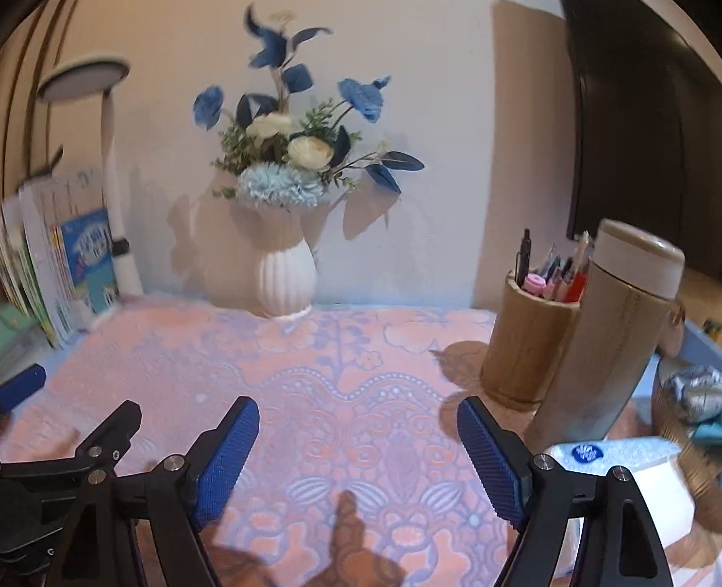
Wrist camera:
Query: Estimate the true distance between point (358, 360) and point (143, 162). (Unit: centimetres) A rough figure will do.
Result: roughly 51 centimetres
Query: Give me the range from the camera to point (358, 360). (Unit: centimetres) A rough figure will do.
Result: Roughly 33 centimetres.
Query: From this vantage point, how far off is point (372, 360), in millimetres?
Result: About 333 millimetres from the camera.
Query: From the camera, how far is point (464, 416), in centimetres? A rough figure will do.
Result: The depth is 10 centimetres.
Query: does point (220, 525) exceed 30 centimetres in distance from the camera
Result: No.
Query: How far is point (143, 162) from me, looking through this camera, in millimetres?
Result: Its depth is about 400 millimetres.
